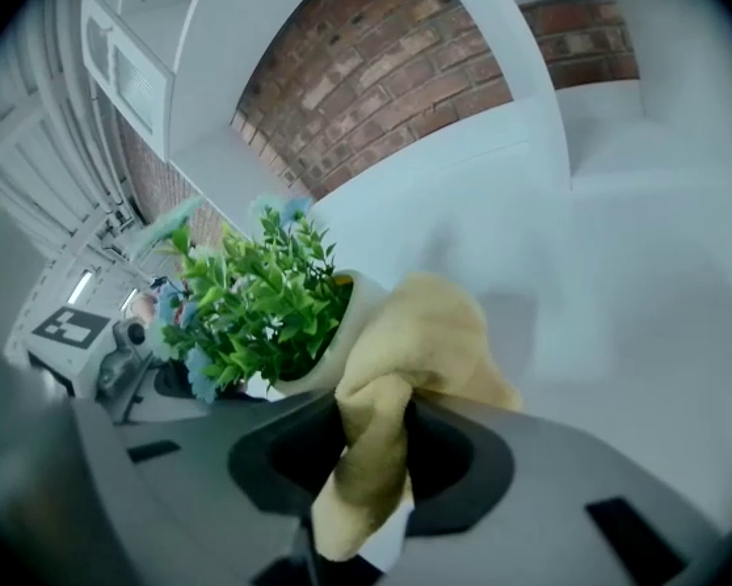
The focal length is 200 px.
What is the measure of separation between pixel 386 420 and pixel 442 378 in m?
0.035

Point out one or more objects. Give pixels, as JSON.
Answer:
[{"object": "green foliage", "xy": [257, 304]}, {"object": "yellow cloth", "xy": [403, 350]}]

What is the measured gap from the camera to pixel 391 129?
0.432m

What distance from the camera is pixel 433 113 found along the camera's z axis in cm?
36.1

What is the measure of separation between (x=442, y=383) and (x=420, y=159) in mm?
491

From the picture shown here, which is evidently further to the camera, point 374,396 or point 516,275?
point 516,275

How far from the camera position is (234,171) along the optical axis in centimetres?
51.0

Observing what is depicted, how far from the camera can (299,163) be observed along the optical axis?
0.625 metres

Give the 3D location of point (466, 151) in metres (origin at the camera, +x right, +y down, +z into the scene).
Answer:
(0.211, -0.299, 0.337)

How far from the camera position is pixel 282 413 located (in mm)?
69

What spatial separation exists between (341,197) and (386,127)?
248 millimetres

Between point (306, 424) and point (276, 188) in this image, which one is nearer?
point (306, 424)

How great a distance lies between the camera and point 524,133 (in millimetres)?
249

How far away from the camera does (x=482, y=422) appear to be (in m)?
0.057

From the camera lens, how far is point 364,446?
3.42 inches

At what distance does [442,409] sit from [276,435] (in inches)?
2.54

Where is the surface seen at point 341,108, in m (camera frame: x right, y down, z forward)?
(-0.069, -0.506, 0.421)

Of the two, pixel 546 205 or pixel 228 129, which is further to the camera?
pixel 228 129
